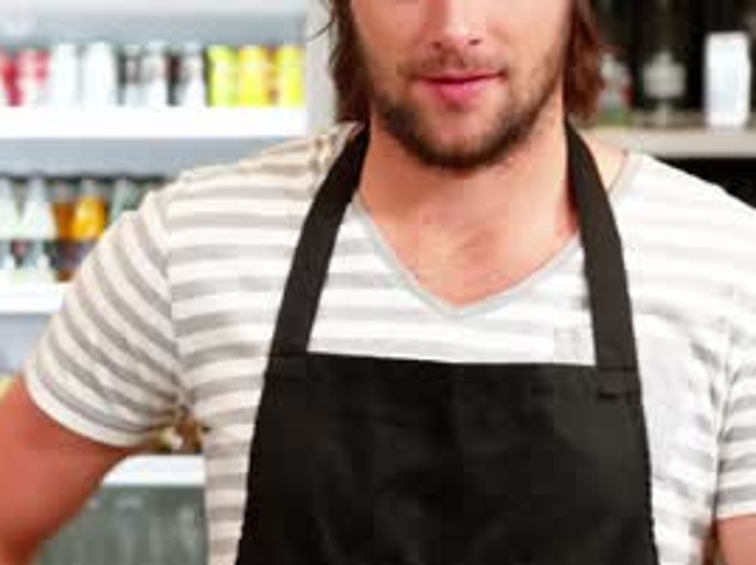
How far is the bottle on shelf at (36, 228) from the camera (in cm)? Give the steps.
Edges: (39, 177), (36, 279)
Physical size ≈ 21.8 cm
Size in pixels = √((39 - 36)² + (279 - 177)²) = 102 px
Focal length ≈ 2730 px
Distance = focal length × physical size / size in pixels = 2730 × 21.8 / 102 = 583.5 cm
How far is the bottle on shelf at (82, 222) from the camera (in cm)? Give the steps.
Edges: (96, 180), (68, 277)
Physical size ≈ 21.6 cm
Size in pixels = √((96 - 68)² + (277 - 180)²) = 101 px
Distance = focal length × physical size / size in pixels = 2730 × 21.6 / 101 = 583.8 cm
